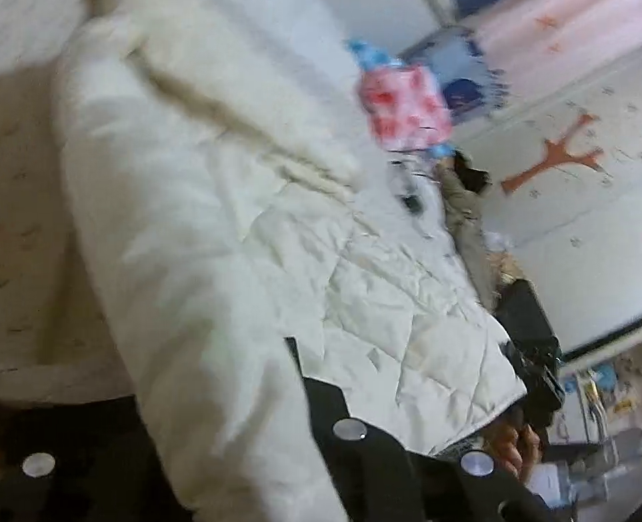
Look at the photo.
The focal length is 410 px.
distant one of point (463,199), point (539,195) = point (539,195)
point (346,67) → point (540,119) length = 1.34 meters
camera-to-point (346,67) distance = 1.10 meters
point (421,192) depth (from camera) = 1.21 meters
